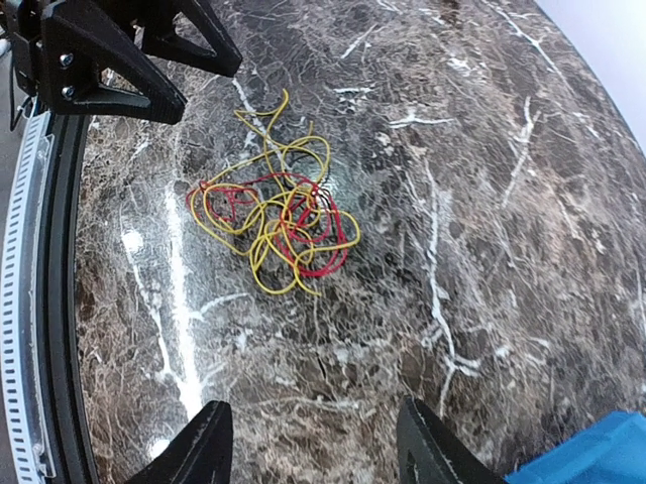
Q: Given the spot at (x=489, y=243) and the spot at (x=240, y=440), return the one farther from the camera.
A: The spot at (x=489, y=243)
Q: How much is the distance from the spot at (x=527, y=116) to the spot at (x=104, y=399)? I need it in cm.
A: About 52.5 cm
Q: which one closer to camera, the spot at (x=31, y=229) or the spot at (x=104, y=399)?
A: The spot at (x=104, y=399)
Q: Estimate how far from the lens the spot at (x=527, y=116) is. I need it in cm.
A: About 32.6 cm
Q: Along the viewing direction, how far away is the spot at (x=248, y=241)? I need it in cm.
A: About 29.3 cm
Q: Could you tell me how far apart the spot at (x=489, y=243) and the spot at (x=248, y=241) really are? I need it in cm.
A: About 21.2 cm
